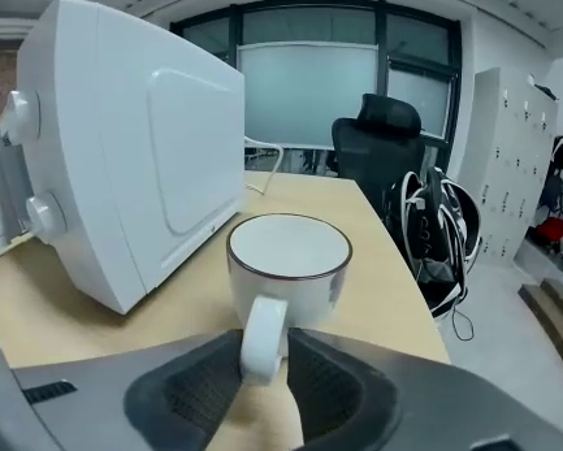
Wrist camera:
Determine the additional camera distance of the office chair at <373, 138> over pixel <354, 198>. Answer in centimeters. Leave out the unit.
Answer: 33
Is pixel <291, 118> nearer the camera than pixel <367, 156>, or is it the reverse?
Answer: pixel <367, 156>
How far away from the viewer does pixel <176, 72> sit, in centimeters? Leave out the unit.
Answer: 15
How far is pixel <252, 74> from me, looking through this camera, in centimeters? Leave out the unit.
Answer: 208
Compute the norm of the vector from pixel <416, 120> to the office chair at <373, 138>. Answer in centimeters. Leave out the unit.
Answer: 24
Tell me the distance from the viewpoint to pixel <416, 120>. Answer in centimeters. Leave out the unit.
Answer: 79
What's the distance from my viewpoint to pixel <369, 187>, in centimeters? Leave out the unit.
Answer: 91
